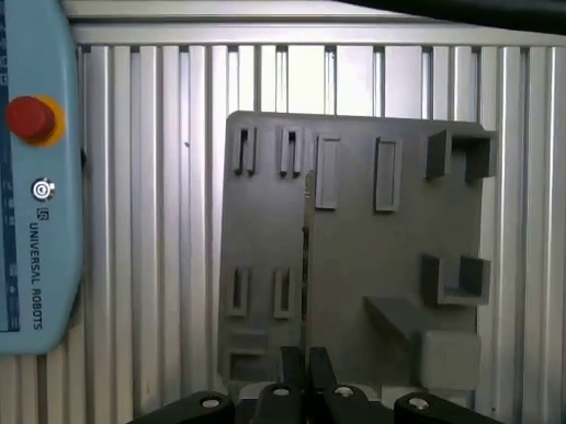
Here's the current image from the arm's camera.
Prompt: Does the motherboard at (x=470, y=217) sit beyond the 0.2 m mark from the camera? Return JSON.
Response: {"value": null}

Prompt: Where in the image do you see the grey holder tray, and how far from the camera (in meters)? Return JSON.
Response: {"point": [370, 250], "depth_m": 0.347}

